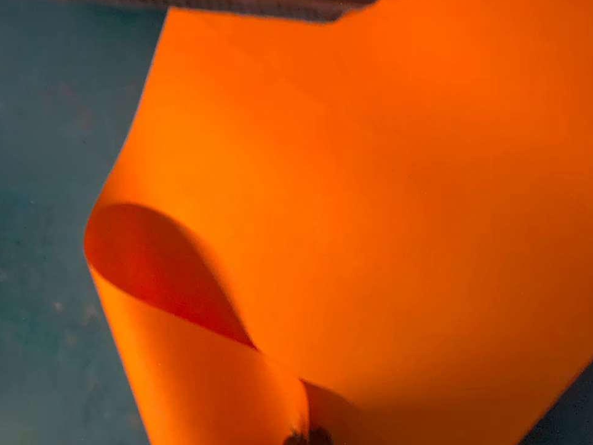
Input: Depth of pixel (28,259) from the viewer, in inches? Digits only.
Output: 4.6
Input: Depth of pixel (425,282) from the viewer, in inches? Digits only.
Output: 3.1
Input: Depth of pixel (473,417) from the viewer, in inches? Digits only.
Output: 3.2
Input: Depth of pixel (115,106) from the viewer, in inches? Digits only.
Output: 3.8
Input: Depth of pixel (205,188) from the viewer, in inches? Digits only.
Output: 3.6
